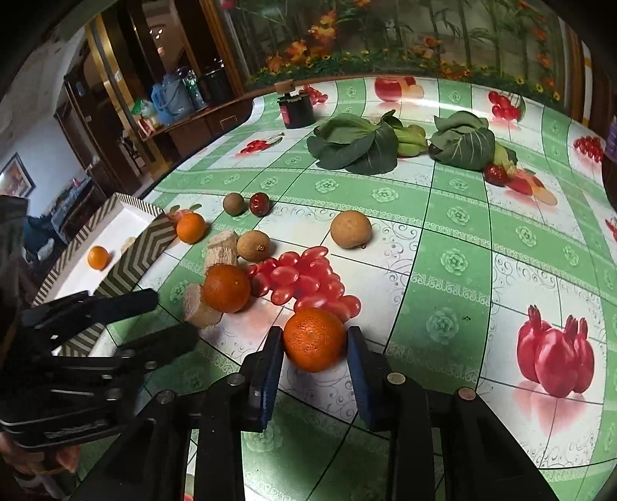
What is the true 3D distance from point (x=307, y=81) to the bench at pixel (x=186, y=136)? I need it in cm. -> 87.0 cm
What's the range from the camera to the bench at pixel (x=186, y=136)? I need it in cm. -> 122.1 cm
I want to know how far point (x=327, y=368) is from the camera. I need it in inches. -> 4.4 in
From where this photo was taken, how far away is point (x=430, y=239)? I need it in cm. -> 15.8 cm
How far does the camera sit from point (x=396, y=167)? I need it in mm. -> 224 mm
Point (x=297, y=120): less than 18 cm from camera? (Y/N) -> N
